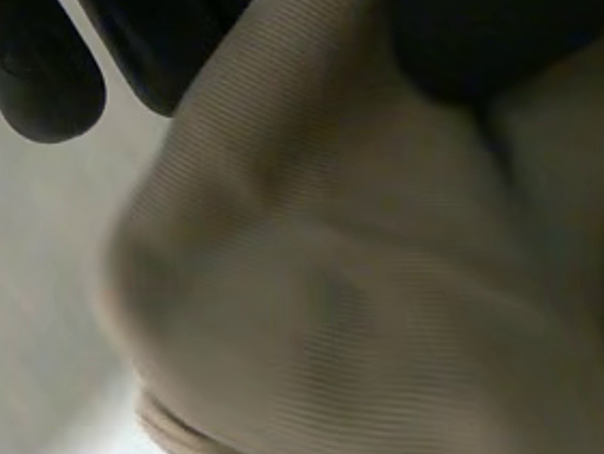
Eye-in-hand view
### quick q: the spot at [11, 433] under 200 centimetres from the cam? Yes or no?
Yes

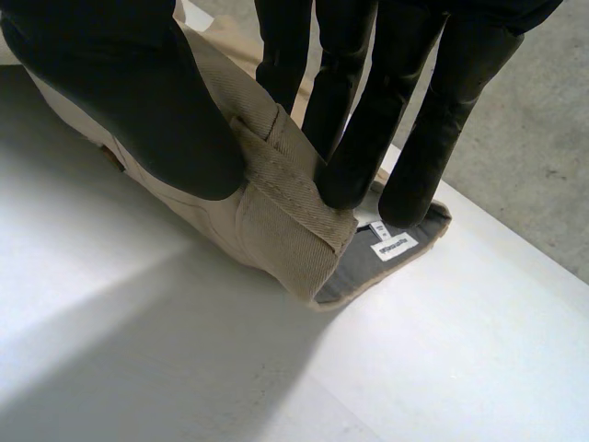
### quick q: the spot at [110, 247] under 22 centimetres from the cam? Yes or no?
Yes

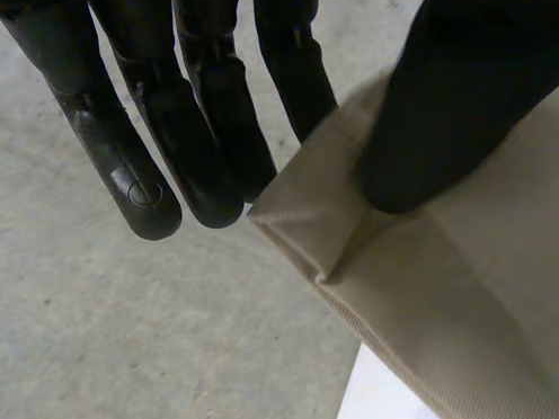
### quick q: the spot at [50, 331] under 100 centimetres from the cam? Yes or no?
Yes

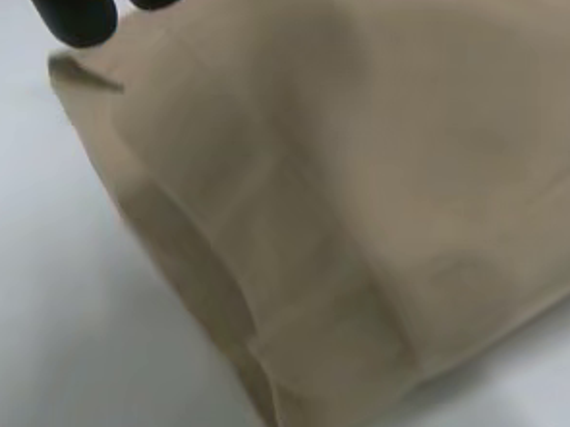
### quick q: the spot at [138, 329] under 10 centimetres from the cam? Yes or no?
No

